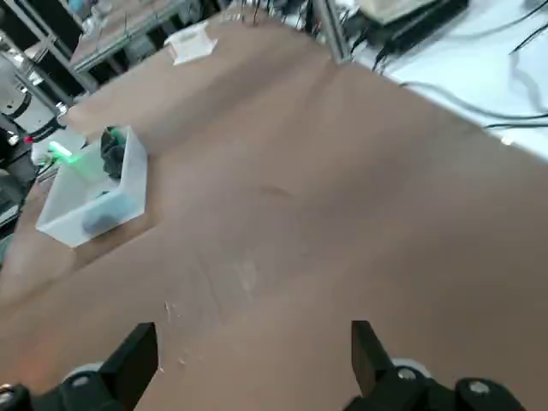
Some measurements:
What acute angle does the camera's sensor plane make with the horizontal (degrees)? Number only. 47
